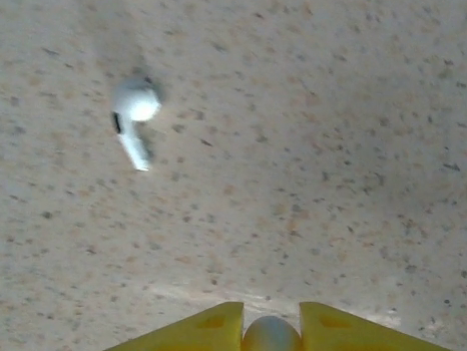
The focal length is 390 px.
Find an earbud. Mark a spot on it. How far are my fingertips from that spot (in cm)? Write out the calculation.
Where the fingertips would meet: pixel (271, 321), depth: about 9.3 cm
Earbud: pixel (136, 103), depth: about 13.7 cm
Ahead = object depth - fingertip depth = 13.7 - 9.3 = 4.4 cm
Right of the fingertips: about -4.7 cm
Down from the fingertips: about -6.0 cm
Straight-line distance = sqrt(ahead^2 + right^2 + down^2) = sqrt(4.4^2 + (-4.7)^2 + (-6.0)^2) = 8.8 cm
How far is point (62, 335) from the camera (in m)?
0.173
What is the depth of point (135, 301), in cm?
16.2
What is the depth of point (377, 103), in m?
0.132
